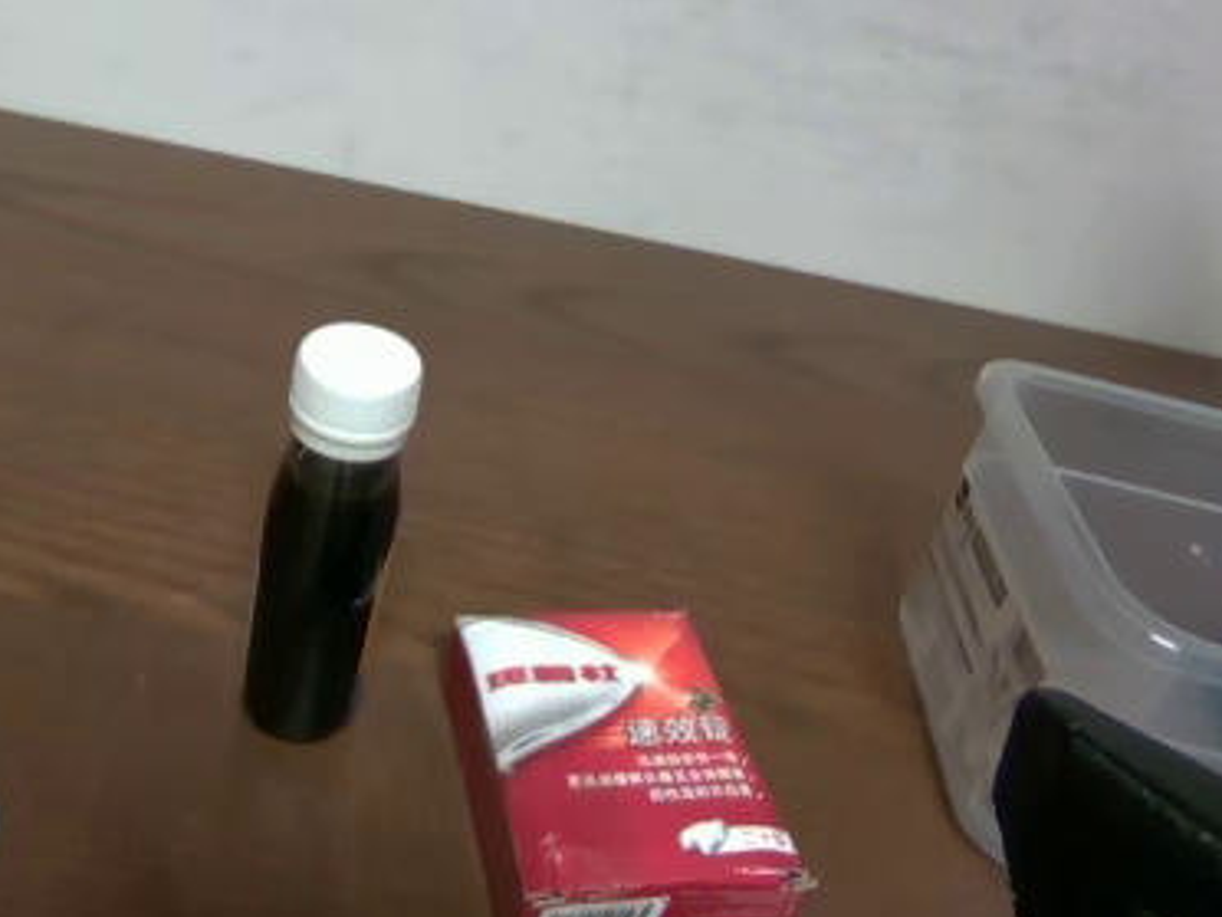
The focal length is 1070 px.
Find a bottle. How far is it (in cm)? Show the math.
Position in the image: (333, 517)
Edges: (268, 521), (390, 545)
Span in the image = √((390 - 268)² + (545 - 521)²) = 124 px
Actual span ≈ 3.0 cm
Distance = focal length · actual span / span in the image = 1070 · 3.0 / 124 = 25.9 cm
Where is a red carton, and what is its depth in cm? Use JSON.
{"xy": [638, 849], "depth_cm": 24.4}
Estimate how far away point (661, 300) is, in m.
0.555
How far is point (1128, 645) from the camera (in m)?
0.238
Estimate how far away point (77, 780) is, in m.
0.269
